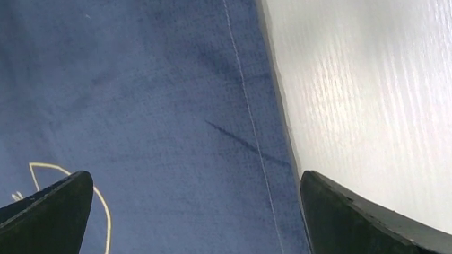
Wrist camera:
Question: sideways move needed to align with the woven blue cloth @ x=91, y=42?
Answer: left: 9.2 cm

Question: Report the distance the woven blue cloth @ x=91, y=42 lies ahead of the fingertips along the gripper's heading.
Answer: roughly 16.8 cm

